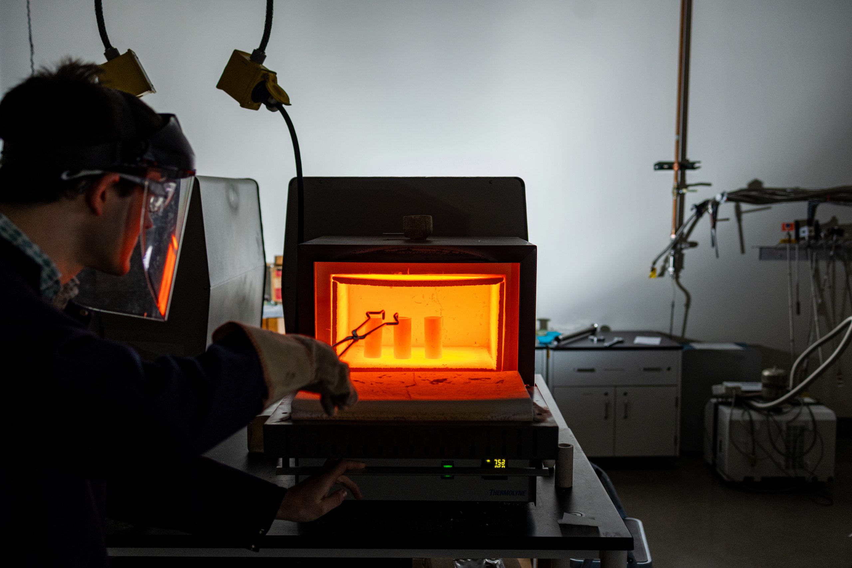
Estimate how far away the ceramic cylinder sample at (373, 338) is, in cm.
137.8
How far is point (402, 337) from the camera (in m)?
1.379
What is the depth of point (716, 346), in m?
3.449
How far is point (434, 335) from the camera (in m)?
1.386
